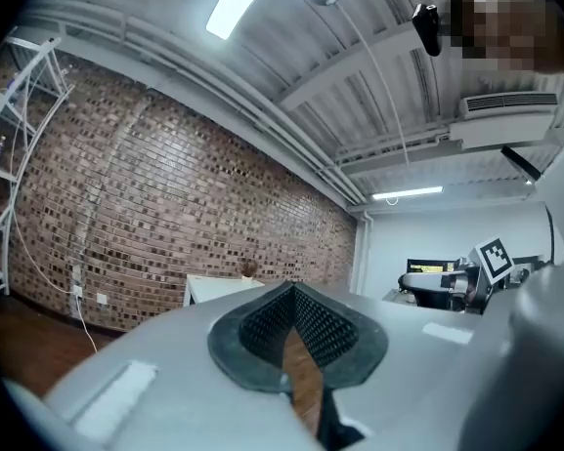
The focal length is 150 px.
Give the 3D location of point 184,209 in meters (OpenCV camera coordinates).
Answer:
(-0.902, -0.137, 1.220)

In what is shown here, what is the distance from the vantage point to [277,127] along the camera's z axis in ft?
4.837

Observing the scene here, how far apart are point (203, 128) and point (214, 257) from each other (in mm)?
1355

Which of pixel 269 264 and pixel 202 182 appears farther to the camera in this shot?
pixel 269 264

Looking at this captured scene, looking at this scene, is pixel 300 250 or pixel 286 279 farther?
pixel 300 250

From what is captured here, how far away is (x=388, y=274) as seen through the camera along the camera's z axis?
2817mm

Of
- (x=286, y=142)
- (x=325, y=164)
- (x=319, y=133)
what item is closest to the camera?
(x=286, y=142)

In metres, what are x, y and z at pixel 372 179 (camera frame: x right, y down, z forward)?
(1.962, -0.986, 2.758)

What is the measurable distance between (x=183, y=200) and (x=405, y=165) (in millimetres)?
2763

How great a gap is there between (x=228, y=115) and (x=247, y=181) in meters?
0.838

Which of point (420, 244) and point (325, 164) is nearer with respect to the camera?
point (325, 164)

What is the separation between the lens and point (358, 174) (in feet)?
7.327

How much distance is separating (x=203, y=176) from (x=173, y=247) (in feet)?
2.409

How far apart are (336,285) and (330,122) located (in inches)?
122.98

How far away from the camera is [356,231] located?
3800 mm

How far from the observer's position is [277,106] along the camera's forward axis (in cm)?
134.2

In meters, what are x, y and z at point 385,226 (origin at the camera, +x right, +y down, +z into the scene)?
(2.515, 0.068, 3.124)

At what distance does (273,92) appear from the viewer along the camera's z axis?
4.551ft

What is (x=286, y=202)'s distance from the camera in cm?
207.9

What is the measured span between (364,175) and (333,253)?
5.417ft

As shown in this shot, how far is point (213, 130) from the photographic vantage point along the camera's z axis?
4.404 feet

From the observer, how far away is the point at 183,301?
3.911ft

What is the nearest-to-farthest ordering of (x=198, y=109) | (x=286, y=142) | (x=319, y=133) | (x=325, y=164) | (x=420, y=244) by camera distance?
(x=198, y=109), (x=286, y=142), (x=319, y=133), (x=325, y=164), (x=420, y=244)
